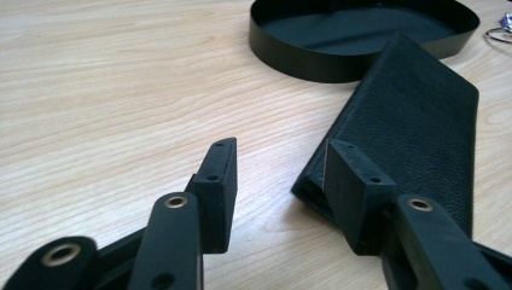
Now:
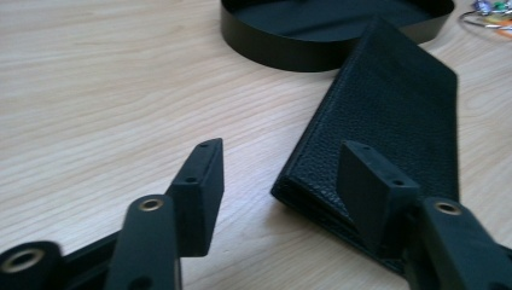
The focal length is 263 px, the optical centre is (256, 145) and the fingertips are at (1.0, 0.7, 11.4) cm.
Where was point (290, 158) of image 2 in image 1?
[310, 161]
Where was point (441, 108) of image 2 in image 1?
[458, 121]
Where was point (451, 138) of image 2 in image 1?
[467, 150]
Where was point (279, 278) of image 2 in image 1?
[296, 269]
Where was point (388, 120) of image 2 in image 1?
[404, 130]
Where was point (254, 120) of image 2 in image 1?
[277, 125]
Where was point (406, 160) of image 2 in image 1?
[420, 168]
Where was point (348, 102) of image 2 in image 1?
[366, 112]
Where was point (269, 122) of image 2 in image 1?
[292, 128]
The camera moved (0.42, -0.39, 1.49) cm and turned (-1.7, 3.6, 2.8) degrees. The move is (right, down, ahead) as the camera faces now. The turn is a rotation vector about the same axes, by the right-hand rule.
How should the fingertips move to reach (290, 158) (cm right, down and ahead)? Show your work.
Match in image 1: (310, 161)
Lens distortion: small
With the camera's turn undone = (310, 161) rotated by (1.7, -3.6, -2.8) degrees = (293, 151)
Parallax in y = 151 - 158 = -7 px, too small to triangulate
Estimated depth ~ 14.6 cm
Right of the camera = (x - centre x) * depth / focal length = (290 - 256) * 14.6 / 263 = 1.9 cm
Down from the camera = (y - centre y) * depth / focal length = (158 - 145) * 14.6 / 263 = 0.7 cm
Offset = (right, down, depth) - fingertips = (1.9, 0.7, 14.6) - (1.0, 0.7, 11.4) = (0.9, 0.0, 3.2) cm
Between the fingers? no
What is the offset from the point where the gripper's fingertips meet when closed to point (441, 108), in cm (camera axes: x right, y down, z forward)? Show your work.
Match in image 1: (458, 121)
Lens distortion: small
With the camera's turn undone = (458, 121) rotated by (1.7, -3.6, -2.8) degrees = (432, 105)
Parallax in x = 432 - 441 = -9 px, too small to triangulate
Estimated depth ~ 19.1 cm
Right of the camera ~ 13.6 cm
Down from the camera ~ -2.7 cm
Offset = (right, down, depth) - fingertips = (13.6, -2.7, 19.1) - (1.0, 0.7, 11.4) = (12.6, -3.4, 7.7) cm
Between the fingers? no
